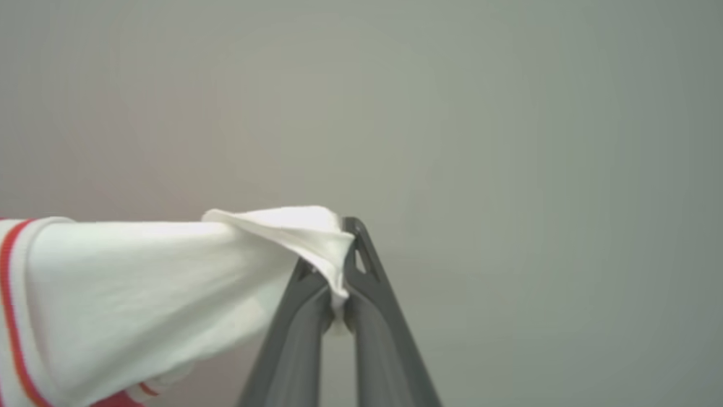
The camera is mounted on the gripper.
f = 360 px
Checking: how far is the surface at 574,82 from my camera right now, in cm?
around 20.5 cm
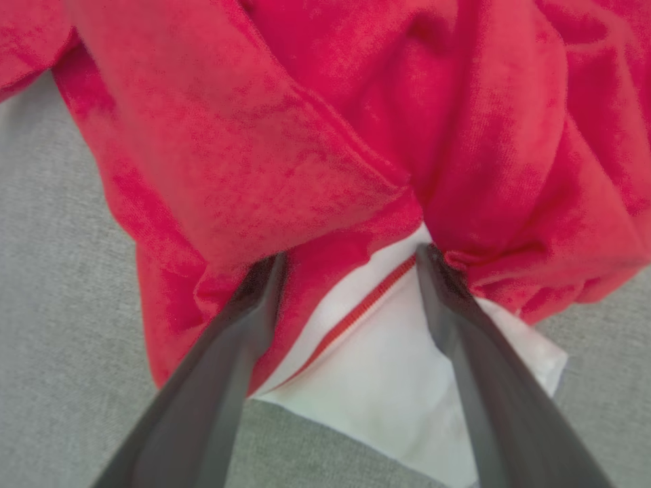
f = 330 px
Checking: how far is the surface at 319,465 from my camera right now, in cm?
around 11.3 cm
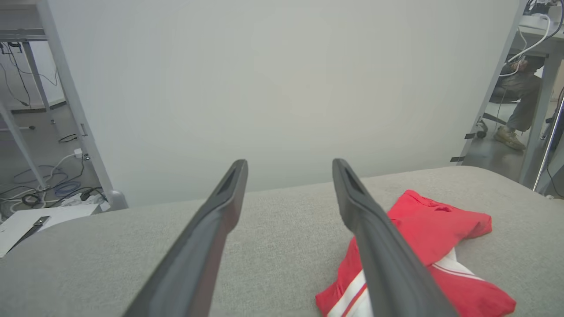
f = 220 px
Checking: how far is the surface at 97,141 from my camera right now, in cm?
around 55.7 cm
